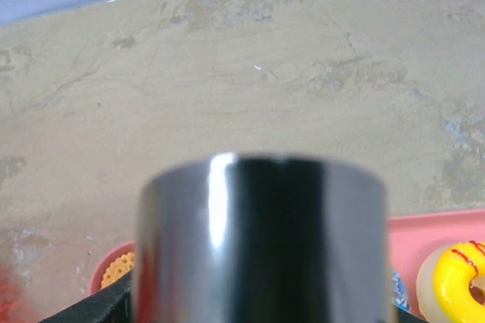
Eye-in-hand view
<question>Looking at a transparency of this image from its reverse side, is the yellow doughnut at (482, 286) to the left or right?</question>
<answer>left</answer>
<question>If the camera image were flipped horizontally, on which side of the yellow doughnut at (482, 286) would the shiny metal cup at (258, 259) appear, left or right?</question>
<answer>right</answer>
